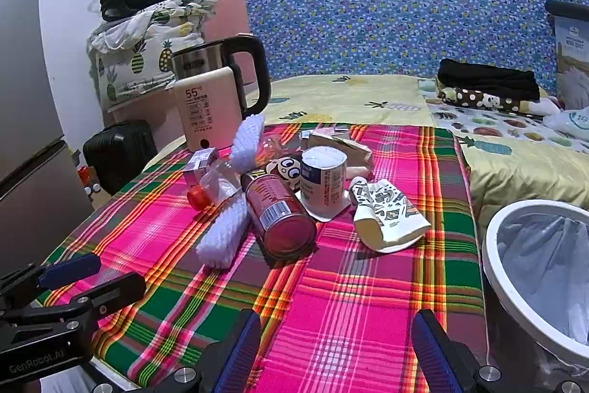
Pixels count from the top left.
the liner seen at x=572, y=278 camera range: 32 cm.
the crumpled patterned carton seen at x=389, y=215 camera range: 30 cm.
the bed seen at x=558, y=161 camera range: 59 cm.
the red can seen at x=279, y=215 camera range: 25 cm.
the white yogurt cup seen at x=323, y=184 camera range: 30 cm.
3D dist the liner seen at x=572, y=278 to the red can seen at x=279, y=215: 40 cm.
